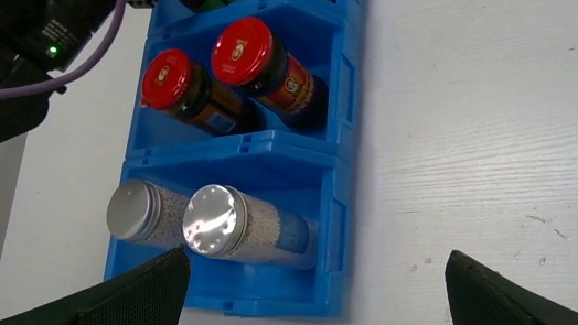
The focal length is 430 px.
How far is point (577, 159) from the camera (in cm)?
37.1
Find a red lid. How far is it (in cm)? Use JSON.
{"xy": [242, 54], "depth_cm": 38.9}
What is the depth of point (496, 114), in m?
0.412
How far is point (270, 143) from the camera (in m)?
0.385
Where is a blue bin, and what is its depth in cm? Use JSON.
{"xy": [284, 166], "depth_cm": 42.0}
